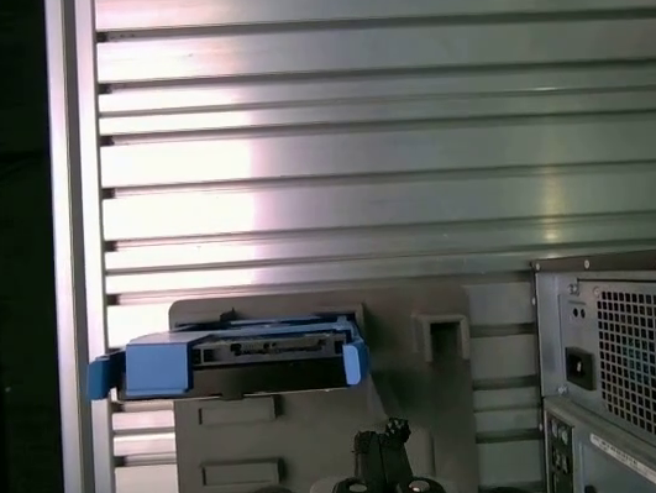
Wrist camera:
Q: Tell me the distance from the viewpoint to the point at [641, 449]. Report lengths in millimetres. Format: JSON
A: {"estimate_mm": 235}
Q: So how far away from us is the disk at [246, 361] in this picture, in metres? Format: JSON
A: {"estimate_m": 0.209}
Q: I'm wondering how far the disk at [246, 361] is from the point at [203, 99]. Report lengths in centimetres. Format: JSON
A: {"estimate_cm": 23.7}
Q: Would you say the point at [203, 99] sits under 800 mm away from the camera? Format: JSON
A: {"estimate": true}
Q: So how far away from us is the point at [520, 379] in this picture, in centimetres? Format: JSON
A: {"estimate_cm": 35.6}
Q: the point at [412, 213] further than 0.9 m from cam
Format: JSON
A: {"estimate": false}
